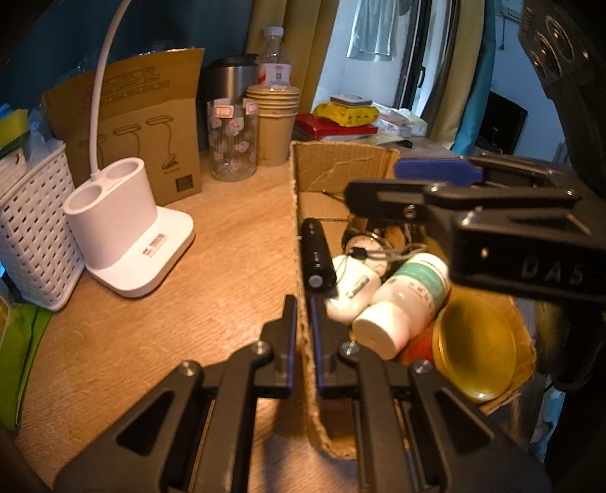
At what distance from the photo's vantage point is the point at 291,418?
0.108 metres

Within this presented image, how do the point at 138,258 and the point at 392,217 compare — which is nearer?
the point at 392,217

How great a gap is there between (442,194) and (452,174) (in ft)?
0.237

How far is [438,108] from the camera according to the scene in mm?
887

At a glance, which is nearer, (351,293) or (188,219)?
(351,293)

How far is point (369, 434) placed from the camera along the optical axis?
0.042 m

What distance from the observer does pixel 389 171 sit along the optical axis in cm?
25.2

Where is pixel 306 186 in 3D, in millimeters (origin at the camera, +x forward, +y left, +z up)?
(270, -6, 70)

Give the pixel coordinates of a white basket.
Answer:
[34, 231]

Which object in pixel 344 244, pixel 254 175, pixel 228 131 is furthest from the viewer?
pixel 254 175

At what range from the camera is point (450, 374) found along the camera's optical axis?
6.9 centimetres

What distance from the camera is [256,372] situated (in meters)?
0.069

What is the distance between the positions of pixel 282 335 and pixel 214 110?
9.84 inches

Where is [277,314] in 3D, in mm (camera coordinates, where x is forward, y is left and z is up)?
(159, 17, -50)

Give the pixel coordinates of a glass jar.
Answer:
(233, 140)

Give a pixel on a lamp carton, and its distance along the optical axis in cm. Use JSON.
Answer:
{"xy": [152, 125], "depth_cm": 17.4}

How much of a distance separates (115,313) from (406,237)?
0.806 ft

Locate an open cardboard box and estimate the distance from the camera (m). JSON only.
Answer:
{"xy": [341, 152], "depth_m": 0.247}

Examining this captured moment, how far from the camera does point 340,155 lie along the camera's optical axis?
249 millimetres

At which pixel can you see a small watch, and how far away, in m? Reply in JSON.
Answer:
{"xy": [364, 243], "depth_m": 0.170}

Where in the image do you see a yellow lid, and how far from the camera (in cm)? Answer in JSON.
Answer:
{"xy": [474, 353], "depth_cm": 7.4}

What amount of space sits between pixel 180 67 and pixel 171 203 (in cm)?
15.7

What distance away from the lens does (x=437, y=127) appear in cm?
94.4
